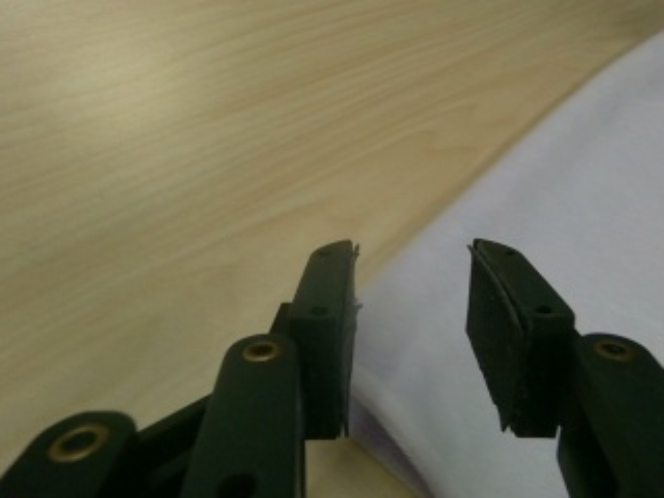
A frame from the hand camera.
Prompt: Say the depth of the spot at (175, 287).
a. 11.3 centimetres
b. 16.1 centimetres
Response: b

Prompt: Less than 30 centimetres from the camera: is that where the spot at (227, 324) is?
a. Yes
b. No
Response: a

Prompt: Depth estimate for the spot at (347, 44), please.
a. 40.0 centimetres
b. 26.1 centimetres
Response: b

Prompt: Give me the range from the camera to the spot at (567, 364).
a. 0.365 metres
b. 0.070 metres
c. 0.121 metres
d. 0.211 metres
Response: b

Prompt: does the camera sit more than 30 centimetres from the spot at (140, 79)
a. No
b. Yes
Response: a

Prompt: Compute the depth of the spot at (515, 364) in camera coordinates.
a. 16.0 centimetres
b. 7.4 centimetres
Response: b

